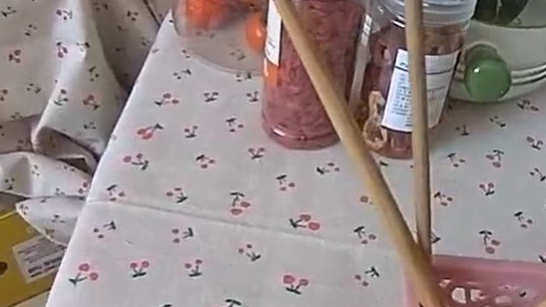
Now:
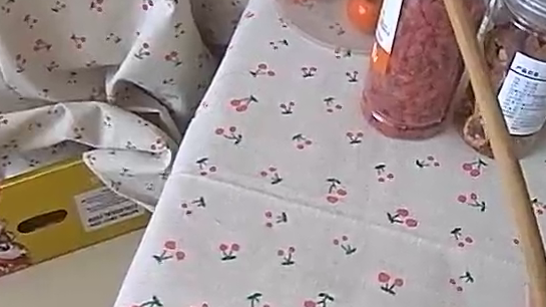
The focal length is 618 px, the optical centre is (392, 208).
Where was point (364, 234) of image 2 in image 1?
[268, 241]
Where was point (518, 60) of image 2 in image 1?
[400, 57]
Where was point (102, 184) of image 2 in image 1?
[37, 232]
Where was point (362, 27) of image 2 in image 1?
[258, 48]
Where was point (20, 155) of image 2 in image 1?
out of view
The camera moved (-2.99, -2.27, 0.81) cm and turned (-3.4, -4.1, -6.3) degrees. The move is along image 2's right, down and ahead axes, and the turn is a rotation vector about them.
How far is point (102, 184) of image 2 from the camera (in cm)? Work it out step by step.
In image 1: (37, 232)
Lens distortion: too large to triangulate
Estimated depth ≈ 57.4 cm
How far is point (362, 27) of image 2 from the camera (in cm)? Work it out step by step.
In image 1: (258, 48)
Lens distortion: too large to triangulate
Estimated depth ≈ 41.7 cm
